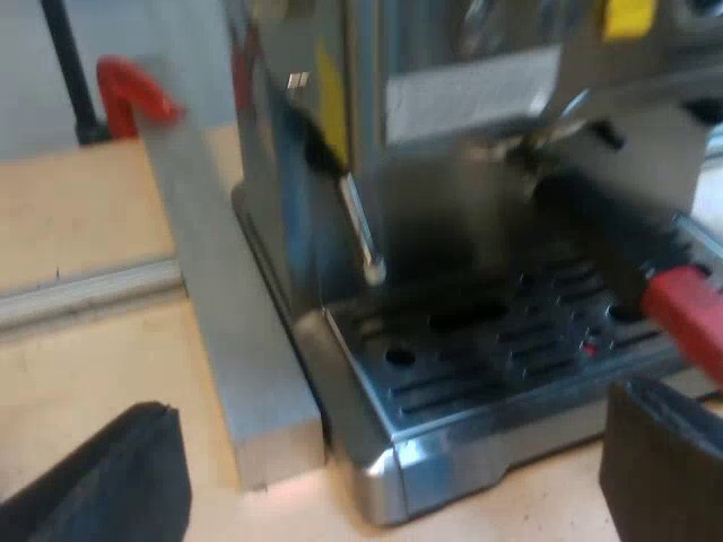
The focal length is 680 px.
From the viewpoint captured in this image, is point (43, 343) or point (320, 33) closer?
point (320, 33)

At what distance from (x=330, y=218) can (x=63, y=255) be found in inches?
10.90

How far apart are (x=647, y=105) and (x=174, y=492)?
0.825 feet

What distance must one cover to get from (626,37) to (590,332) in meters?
0.205

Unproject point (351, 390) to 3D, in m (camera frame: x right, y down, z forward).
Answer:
(-0.011, 0.058, 0.391)

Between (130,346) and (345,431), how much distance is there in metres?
0.204

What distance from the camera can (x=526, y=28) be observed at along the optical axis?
0.803 ft

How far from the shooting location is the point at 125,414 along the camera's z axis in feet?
0.357

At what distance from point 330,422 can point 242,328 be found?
9.4 cm

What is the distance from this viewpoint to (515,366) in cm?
40.1

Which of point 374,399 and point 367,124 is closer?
point 367,124

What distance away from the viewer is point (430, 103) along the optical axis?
0.810 feet

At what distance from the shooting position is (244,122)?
436 millimetres

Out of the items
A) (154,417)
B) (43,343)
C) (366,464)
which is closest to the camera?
(154,417)

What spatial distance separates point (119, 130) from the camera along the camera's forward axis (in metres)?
0.713

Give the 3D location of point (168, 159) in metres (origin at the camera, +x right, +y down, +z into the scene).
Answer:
(-0.175, -0.112, 0.597)

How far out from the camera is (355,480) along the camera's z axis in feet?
1.194

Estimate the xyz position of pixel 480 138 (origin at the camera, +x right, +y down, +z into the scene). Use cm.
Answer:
(4.2, -5.8, 26.4)

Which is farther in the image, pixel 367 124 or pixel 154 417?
pixel 367 124

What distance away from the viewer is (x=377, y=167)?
256mm

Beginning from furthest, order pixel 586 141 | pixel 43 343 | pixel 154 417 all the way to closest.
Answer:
pixel 43 343 → pixel 586 141 → pixel 154 417

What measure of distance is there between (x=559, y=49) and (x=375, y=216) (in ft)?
0.581

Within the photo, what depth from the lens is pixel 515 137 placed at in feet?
0.890
